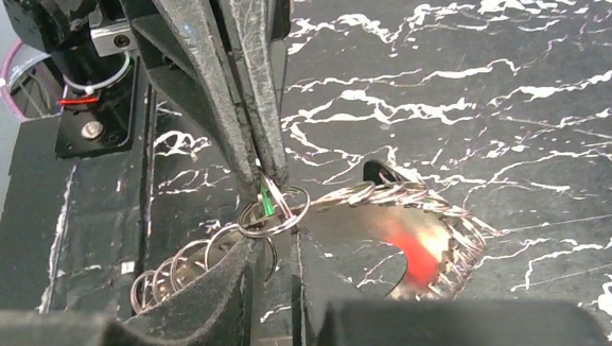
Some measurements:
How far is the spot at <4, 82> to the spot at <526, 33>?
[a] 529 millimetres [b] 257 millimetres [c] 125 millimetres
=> a
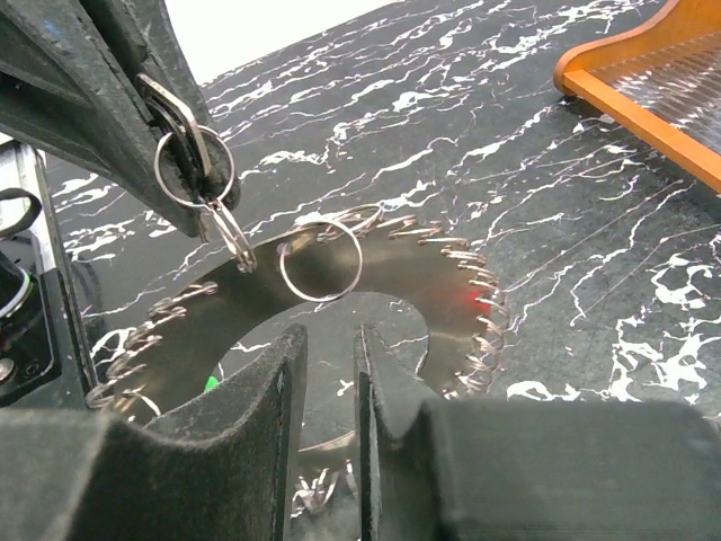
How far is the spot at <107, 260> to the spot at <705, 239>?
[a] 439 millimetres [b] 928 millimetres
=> a
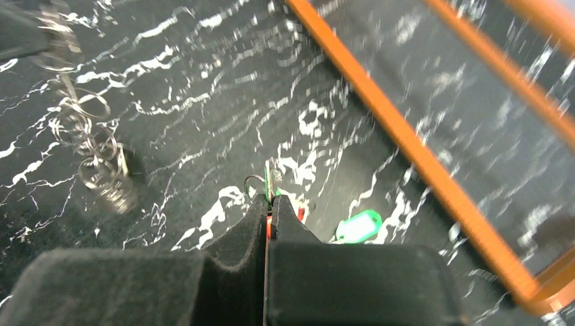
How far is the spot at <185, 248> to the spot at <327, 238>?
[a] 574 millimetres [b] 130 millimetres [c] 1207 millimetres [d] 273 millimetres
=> b
